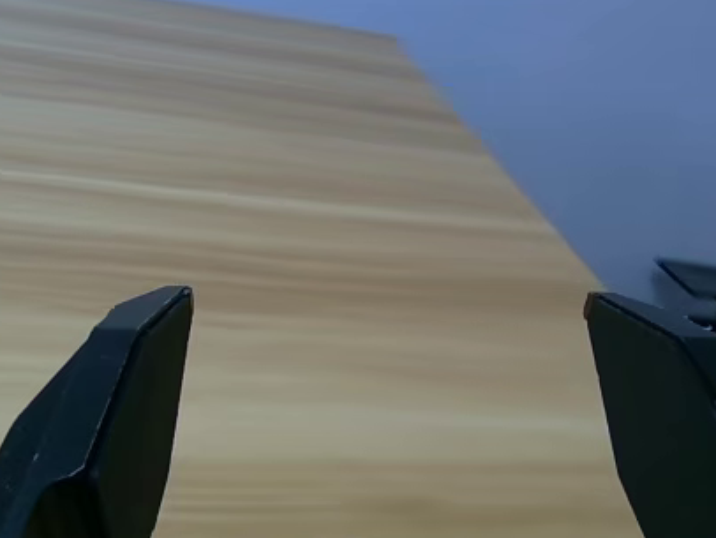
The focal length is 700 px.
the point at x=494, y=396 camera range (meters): 0.34
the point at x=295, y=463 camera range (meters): 0.28
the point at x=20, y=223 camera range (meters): 0.40
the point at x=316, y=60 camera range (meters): 0.82
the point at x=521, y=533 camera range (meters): 0.27
